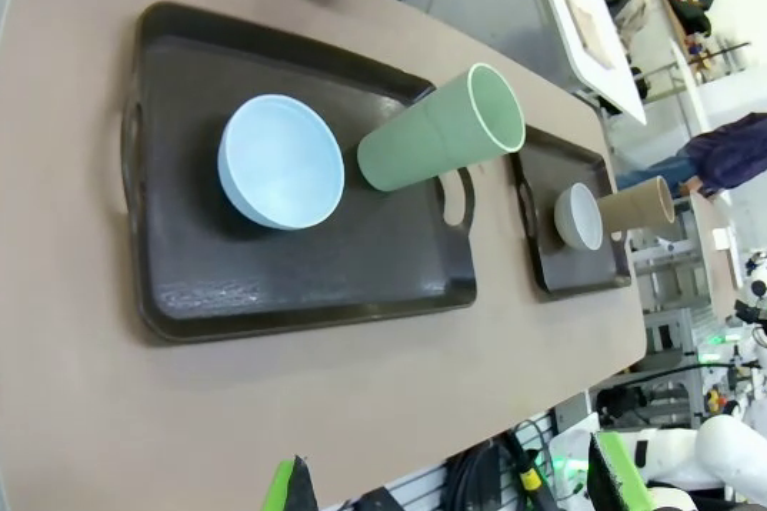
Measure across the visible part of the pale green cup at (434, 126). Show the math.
Physical span ≈ 17.7 cm
Opposite edges: (358, 151), (515, 101)
Span in the image = √((515 - 358)² + (151 - 101)²) = 165 px
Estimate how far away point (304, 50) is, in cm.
52.4
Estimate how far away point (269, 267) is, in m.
0.461
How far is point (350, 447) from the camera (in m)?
0.510
